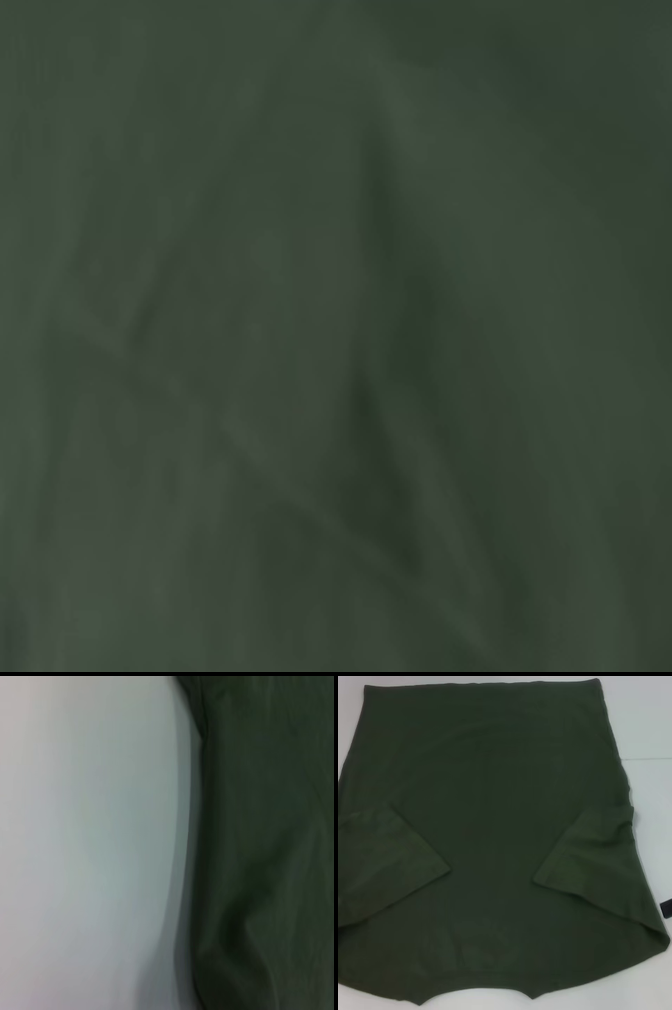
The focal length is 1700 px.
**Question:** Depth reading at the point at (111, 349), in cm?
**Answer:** 33 cm.

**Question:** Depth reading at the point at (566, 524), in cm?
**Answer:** 26 cm.

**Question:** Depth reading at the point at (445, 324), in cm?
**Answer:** 28 cm.

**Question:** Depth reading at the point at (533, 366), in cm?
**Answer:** 27 cm.

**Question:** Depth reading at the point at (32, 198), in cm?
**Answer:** 35 cm.

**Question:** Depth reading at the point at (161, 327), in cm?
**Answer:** 32 cm.

